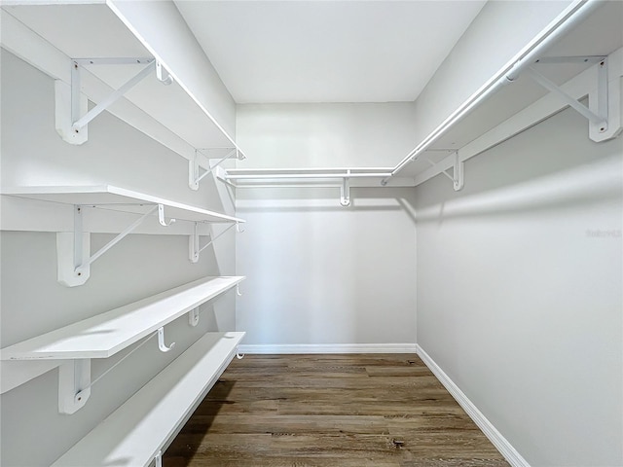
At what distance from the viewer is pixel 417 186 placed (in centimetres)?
267

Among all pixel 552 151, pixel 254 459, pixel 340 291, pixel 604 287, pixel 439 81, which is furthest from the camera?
pixel 340 291

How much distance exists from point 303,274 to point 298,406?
1123 millimetres

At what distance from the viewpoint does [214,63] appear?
2102 millimetres

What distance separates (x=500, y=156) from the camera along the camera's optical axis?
4.83 ft

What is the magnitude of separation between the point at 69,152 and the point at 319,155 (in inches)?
80.5

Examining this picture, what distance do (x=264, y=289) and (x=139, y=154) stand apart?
1722 millimetres

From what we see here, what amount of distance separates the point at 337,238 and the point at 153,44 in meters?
1.94

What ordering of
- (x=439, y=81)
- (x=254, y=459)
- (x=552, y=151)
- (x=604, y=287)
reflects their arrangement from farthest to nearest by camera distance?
(x=439, y=81)
(x=254, y=459)
(x=552, y=151)
(x=604, y=287)

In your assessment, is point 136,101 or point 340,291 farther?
point 340,291

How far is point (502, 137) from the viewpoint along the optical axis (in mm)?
1411

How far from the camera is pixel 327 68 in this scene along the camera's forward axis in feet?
7.04

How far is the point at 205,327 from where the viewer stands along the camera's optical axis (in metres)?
2.02

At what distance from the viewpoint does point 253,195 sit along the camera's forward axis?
2.71 m

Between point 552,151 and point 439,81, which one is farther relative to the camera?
point 439,81

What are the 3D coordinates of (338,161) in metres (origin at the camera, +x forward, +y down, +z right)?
(2.70, -0.69, 0.26)

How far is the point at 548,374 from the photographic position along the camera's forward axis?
1168 millimetres

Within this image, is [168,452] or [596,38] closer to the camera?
[596,38]

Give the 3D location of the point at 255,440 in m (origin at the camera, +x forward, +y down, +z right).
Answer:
(1.56, 1.16, -0.31)

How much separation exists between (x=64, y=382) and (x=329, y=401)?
5.03 ft

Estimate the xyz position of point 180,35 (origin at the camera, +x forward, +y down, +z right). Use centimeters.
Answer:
(163, -115, -76)

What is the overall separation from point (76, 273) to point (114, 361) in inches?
16.5

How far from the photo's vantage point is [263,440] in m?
1.56
